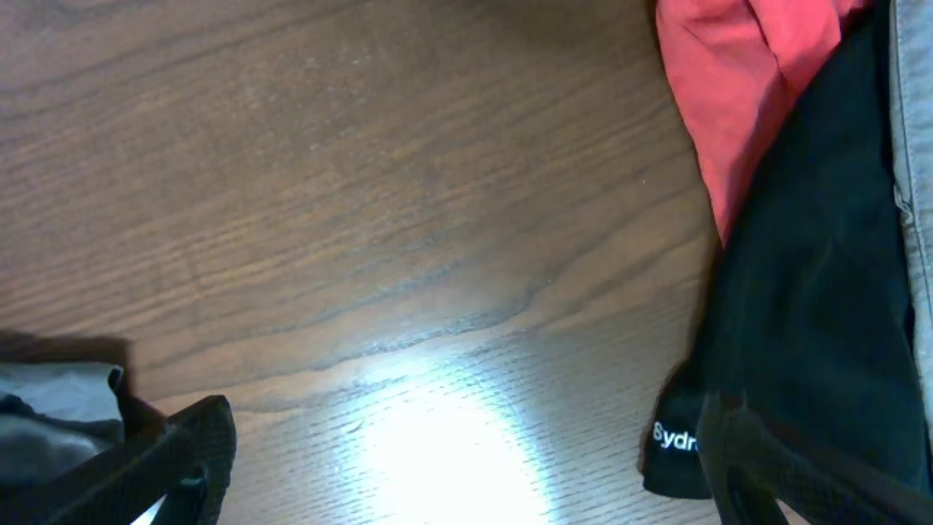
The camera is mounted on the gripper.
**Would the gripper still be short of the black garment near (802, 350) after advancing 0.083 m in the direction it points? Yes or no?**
Yes.

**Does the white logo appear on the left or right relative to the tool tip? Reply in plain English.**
Relative to the gripper, the white logo is on the right.

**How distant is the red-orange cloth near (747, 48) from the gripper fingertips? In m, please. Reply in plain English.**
From the end effector fingertips to the red-orange cloth it is 0.229 m.

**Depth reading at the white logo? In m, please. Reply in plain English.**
The white logo lies at roughly 0.250 m from the camera.

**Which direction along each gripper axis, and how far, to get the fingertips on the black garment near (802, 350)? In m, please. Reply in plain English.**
The hand-frame displacement from the fingertips to the black garment near (802, 350) is 0.169 m to the right, 0.067 m down and 0.124 m forward.

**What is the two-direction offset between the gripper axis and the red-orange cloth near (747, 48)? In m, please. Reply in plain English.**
To line the gripper up with the red-orange cloth near (747, 48) in its own frame, it should move 0.134 m to the right and 0.070 m up.

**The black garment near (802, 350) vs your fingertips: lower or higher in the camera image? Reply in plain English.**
The black garment near (802, 350) is higher in the camera image.

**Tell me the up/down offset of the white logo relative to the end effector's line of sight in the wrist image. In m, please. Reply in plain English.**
In the eye-in-hand camera, the up/down gap between the gripper's aim and the white logo is 0.120 m down.

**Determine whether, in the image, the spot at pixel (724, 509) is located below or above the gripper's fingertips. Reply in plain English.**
In the image, the spot at pixel (724, 509) is below the gripper's fingertips.

